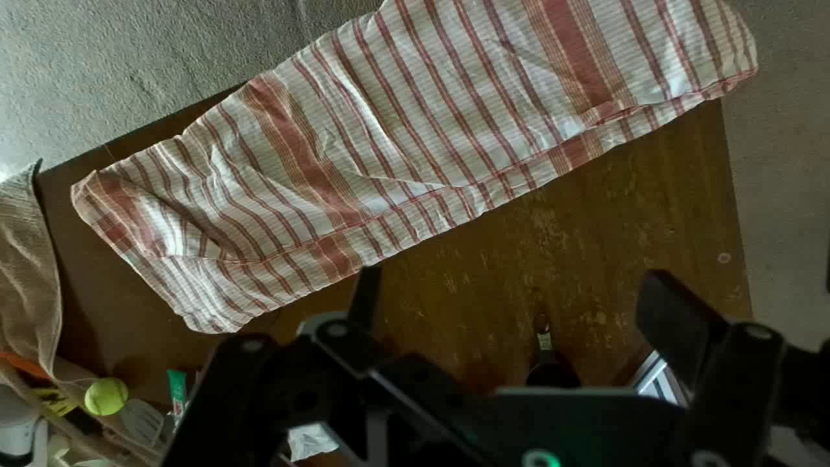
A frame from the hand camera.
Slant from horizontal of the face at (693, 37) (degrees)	5
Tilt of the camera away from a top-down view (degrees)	27
